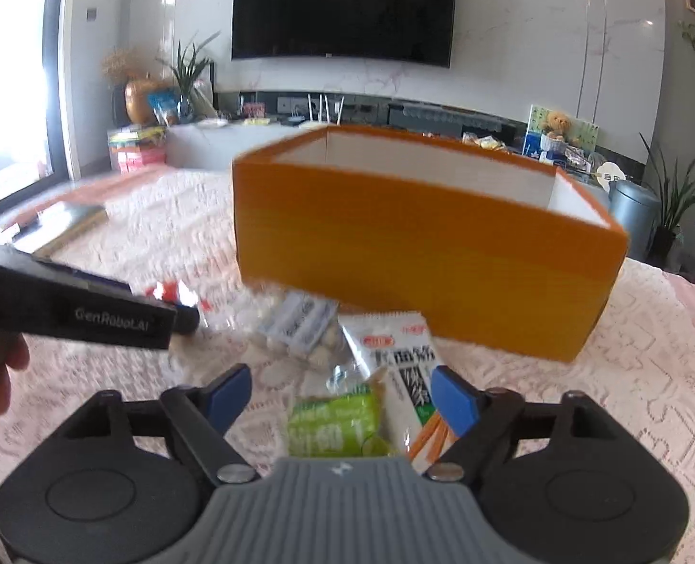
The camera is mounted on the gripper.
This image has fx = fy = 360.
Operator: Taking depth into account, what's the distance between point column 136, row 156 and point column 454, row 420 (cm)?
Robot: Close to 223.6cm.
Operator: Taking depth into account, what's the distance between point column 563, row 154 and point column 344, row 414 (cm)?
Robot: Close to 176.6cm.
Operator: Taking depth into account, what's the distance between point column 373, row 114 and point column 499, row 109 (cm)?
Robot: Close to 66.1cm.
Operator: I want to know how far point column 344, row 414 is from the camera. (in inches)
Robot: Maybe 6.2in.
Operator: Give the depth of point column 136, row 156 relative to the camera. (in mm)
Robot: 1762mm from the camera.
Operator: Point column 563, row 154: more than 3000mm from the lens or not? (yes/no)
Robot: no
